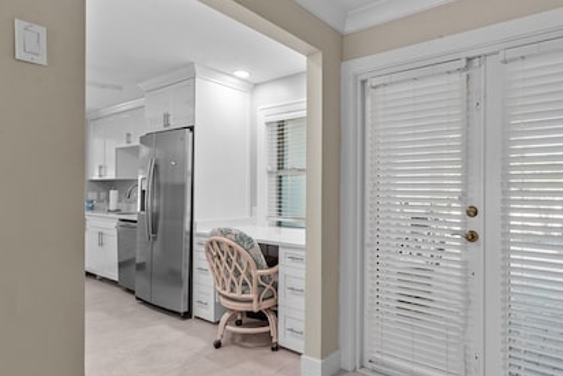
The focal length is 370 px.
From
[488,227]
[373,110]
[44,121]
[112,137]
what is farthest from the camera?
[112,137]

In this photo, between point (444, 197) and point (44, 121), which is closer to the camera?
point (44, 121)

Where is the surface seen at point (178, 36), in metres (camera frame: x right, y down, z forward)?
(-0.76, -1.18, 3.08)

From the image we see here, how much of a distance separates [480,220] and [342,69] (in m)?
1.38

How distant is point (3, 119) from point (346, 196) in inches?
72.2

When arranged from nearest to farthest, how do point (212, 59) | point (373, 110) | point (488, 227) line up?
point (488, 227) → point (373, 110) → point (212, 59)

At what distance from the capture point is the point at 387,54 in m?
2.33

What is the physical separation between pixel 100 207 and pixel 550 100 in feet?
21.4

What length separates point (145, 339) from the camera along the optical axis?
3335 mm

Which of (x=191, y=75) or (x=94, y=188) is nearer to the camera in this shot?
(x=191, y=75)

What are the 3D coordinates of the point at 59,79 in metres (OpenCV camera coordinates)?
(-0.68, -0.34, 1.31)

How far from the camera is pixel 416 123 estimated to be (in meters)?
2.21

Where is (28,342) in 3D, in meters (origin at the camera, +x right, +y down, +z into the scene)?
(-0.73, 0.46, 1.25)

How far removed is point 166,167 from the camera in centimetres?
403

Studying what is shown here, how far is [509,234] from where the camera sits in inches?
72.0

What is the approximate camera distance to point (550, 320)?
1.68 metres

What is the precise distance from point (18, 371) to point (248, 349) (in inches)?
78.1

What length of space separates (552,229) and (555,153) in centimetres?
38

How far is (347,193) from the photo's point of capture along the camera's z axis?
2534mm

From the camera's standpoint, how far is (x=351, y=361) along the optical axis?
2.50 metres

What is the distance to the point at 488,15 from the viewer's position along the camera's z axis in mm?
1898

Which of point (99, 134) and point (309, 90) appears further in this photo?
point (99, 134)

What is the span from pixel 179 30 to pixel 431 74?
190 cm
